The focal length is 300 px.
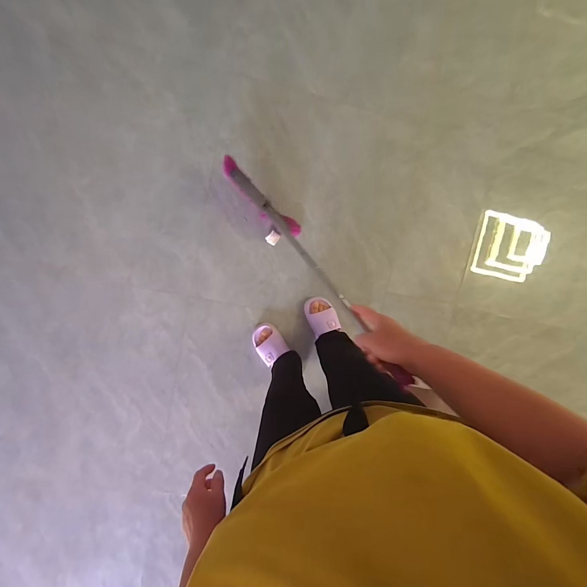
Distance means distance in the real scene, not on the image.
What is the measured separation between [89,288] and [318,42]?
1.156 m

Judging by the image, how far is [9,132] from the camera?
0.946m

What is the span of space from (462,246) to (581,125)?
0.608 meters

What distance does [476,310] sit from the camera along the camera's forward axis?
3.788ft

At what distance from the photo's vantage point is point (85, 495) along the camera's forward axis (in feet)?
3.710

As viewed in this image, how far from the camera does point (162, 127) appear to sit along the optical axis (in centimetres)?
100.5

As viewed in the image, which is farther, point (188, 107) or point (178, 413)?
point (178, 413)

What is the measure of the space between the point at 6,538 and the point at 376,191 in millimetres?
1873

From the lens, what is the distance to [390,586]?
148 millimetres

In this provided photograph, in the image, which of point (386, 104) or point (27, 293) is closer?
point (27, 293)

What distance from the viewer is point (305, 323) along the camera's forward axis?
1.155 meters

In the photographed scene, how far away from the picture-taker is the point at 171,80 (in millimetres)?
1003

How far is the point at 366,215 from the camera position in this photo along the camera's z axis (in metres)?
1.111

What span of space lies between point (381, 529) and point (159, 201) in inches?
42.99

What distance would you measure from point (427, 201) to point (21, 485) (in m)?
1.812

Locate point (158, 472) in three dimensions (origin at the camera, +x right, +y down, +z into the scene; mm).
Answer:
(-516, 682, 1152)

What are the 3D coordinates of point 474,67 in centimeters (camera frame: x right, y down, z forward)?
(69.1, -86.2, 115.4)

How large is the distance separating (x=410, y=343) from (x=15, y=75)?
1.319 meters

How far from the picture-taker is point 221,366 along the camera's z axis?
111.8 centimetres

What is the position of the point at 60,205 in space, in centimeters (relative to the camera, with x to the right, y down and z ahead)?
(-77.2, -29.1, 100.1)
